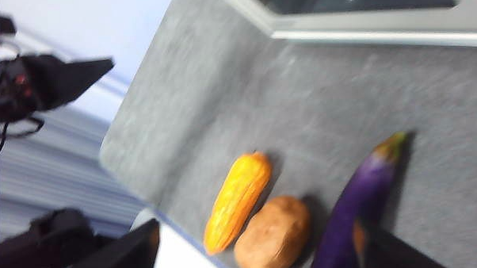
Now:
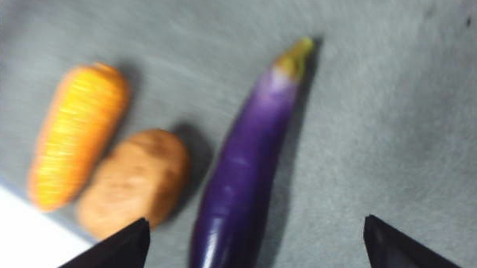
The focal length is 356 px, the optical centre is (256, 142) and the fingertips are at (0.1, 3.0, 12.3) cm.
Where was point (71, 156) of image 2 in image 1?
[232, 214]
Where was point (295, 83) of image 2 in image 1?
[390, 164]
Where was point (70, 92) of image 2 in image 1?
[235, 171]
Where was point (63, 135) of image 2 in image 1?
[228, 200]
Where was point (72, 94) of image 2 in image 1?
[236, 173]
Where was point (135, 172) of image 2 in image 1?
[273, 222]
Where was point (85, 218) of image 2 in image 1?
[240, 254]
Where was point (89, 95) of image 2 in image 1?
[246, 173]
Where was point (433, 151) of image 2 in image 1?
out of view
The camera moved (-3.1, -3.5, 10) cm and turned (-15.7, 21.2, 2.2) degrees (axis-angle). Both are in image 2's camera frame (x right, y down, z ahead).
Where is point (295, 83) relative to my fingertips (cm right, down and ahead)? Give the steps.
In image 1: (390, 164)
Lens distortion: small
Without the rotation = (390, 164) rotated by (15.7, -21.2, -2.2) degrees = (252, 63)
Disparity in x = 252 - 295 = -43 px
Pixels from centre = 252 - 256 = -4 px
Depth = (focal length · move right - pixels from centre · move ahead) / disparity = (356 · (-3.1) - (-4) · 10) / (-43) = (-1103.6 - (-40)) / (-43) = -1063.6 / (-43) = 24.7 cm
Right of the camera = (x - centre x) · depth / focal length = (295 - 256) · 24.7 / 356 = 2.7 cm
Down from the camera = (y - centre y) · depth / focal length = (83 - 142) · 24.7 / 356 = -4.1 cm
From the fingertips = (right, down, depth) - fingertips = (2.7, -4.1, 24.7) - (0.1, 3.0, 12.3) = (2.6, -7.1, 12.4) cm
If I closed now, would that point be between the fingertips? no
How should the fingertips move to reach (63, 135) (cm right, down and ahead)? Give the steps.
In image 1: (228, 200)
Lens distortion: small
Without the rotation = (228, 200) rotated by (15.7, -21.2, -2.2) degrees = (85, 105)
Disparity in y = 105 - 135 = -30 px
Pixels from centre = 105 - 142 = -37 px
Depth = (focal length · move down - pixels from centre · move ahead) / disparity = (356 · (-3.5) - (-37) · 10) / (-30) = (-1246 - (-370)) / (-30) = -876 / (-30) = 29.2 cm
Right of the camera ≈ -15.6 cm
Down from the camera ≈ -0.6 cm
From the fingertips = (right, down, depth) - fingertips = (-15.6, -0.6, 29.2) - (0.1, 3.0, 12.3) = (-15.7, -3.6, 16.9) cm
If I closed now, would that point be between the fingertips? no
